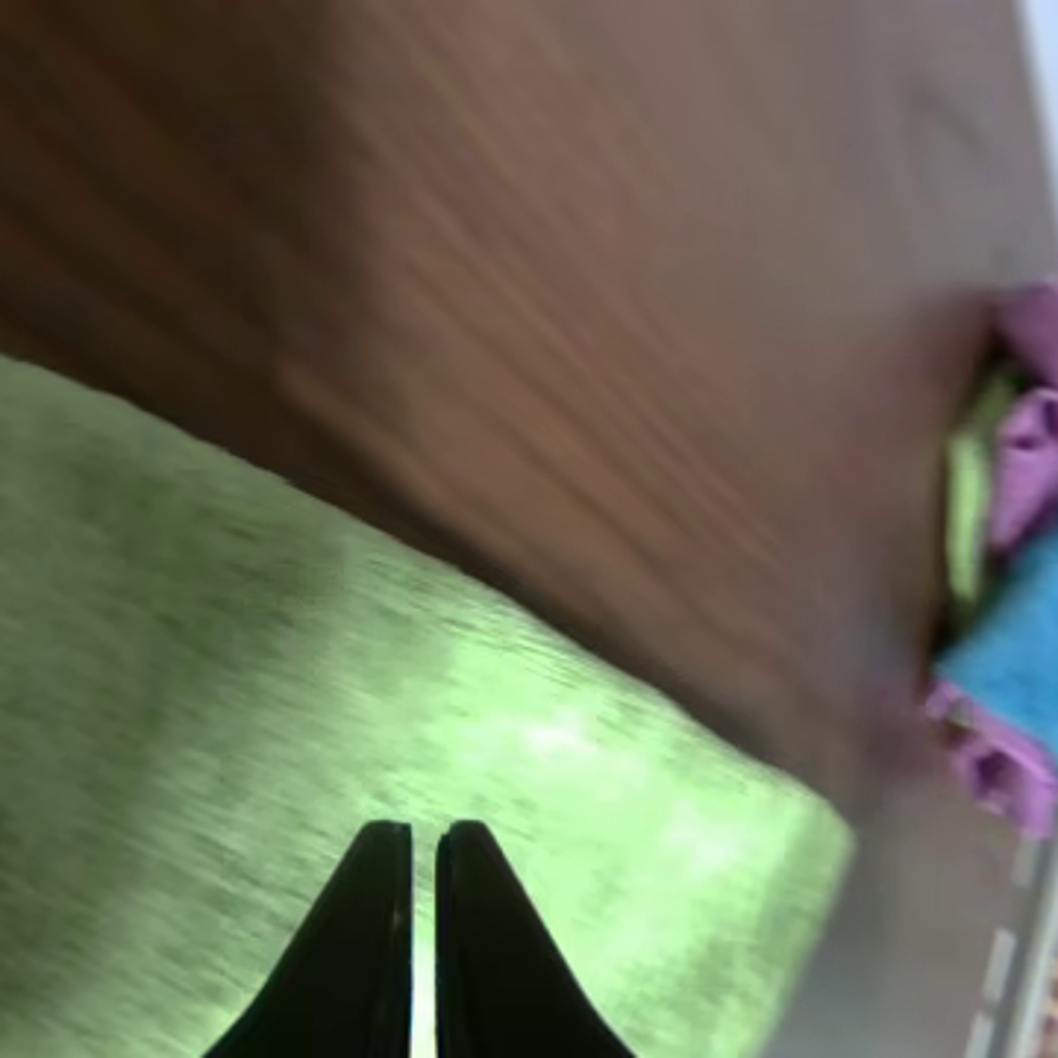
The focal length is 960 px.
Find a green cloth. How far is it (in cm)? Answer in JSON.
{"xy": [974, 439], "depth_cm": 41.5}
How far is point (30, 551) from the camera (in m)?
0.116
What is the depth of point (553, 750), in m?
0.191
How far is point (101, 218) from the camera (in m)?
0.119
